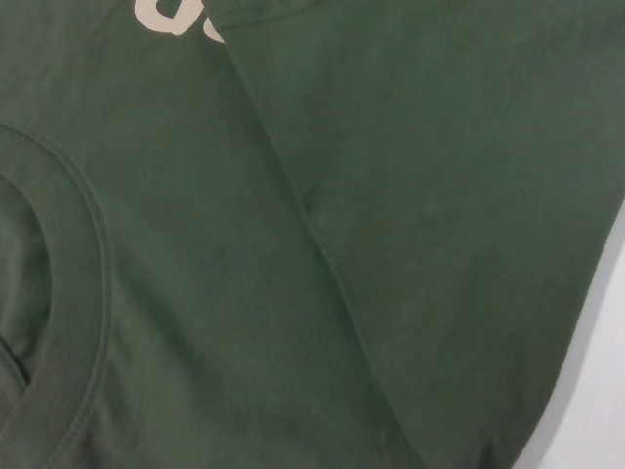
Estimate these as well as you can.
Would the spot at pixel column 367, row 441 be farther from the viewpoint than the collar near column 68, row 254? No.
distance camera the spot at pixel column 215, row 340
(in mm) Depth: 223 millimetres.
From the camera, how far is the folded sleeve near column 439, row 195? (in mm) About 227 millimetres from the camera.
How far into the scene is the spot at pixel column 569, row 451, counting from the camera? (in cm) About 20.1 centimetres.
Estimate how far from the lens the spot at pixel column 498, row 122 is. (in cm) Depth: 23.2 centimetres.
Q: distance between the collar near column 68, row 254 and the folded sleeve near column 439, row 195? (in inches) I'd say 5.9 inches.
